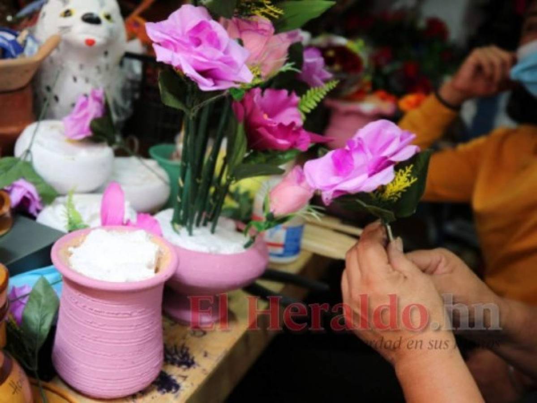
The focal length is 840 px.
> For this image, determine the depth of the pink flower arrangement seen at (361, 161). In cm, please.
Looks like 84.7 centimetres.
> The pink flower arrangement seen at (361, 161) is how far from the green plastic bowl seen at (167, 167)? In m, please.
0.410 metres
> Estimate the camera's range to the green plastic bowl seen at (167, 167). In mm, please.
That's 1182 millimetres.
